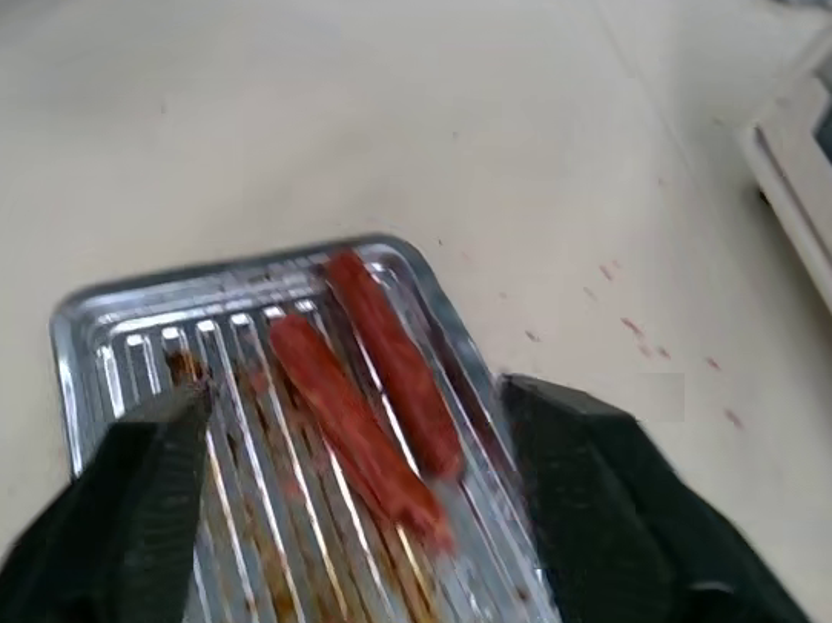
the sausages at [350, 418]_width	0.016 m
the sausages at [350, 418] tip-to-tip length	0.087 m
